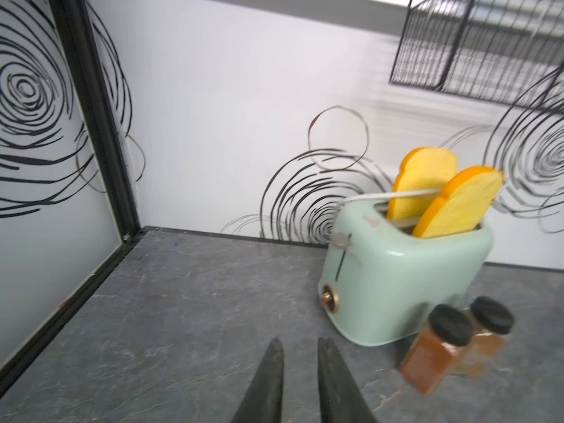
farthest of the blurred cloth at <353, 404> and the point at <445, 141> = no blurred cloth visible
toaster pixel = <403, 282>
